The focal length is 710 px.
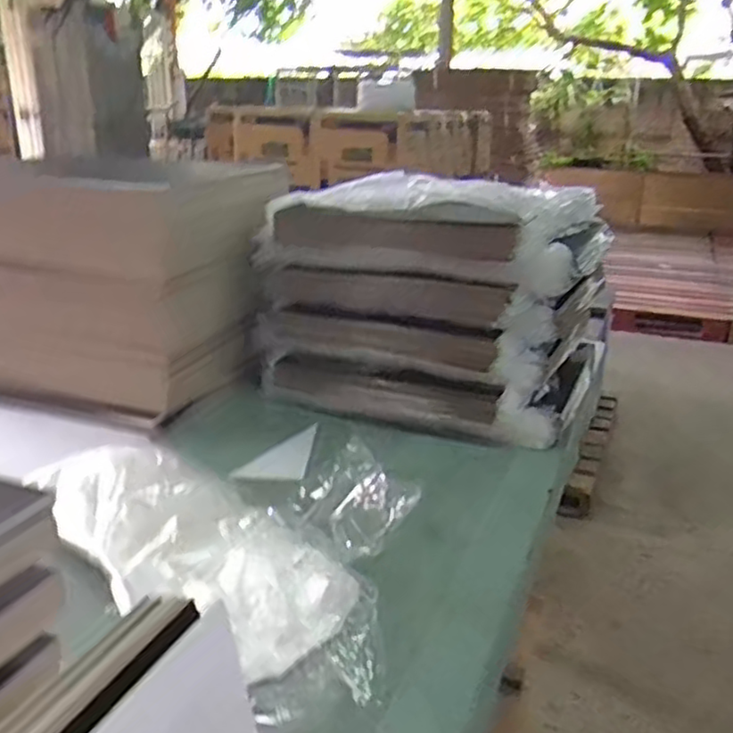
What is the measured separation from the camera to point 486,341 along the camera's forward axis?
3.370 feet

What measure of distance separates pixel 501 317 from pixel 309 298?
33.5 centimetres

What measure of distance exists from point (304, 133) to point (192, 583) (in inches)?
81.71

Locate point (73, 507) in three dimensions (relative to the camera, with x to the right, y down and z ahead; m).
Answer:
(-0.320, 0.154, 0.771)

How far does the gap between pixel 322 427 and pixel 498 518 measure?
0.299 metres

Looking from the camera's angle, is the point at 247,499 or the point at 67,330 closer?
the point at 247,499

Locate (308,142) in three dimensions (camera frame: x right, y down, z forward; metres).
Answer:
(-0.201, -0.783, 2.466)

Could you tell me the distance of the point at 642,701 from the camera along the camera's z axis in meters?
1.834

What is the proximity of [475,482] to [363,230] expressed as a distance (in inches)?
15.79

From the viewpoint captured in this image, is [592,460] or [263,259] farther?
[592,460]

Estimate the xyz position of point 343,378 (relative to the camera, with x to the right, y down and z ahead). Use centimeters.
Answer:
(-3.7, 2.0, 116.4)

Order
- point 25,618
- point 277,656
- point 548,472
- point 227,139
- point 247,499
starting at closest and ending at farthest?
point 25,618, point 277,656, point 247,499, point 548,472, point 227,139

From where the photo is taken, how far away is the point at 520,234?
913 millimetres

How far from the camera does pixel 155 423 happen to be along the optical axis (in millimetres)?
1071

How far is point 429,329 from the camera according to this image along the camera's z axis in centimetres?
104.9

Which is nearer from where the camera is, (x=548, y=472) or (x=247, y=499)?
(x=247, y=499)

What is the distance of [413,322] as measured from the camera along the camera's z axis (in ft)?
3.481

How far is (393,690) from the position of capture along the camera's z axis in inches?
23.91

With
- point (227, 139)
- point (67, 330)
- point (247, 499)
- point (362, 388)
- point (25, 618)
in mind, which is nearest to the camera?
point (25, 618)

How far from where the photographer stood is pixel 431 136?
2.805 metres

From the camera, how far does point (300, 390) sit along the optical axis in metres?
1.214

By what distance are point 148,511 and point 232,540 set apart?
0.109 m

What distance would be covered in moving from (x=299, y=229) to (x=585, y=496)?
183.4cm
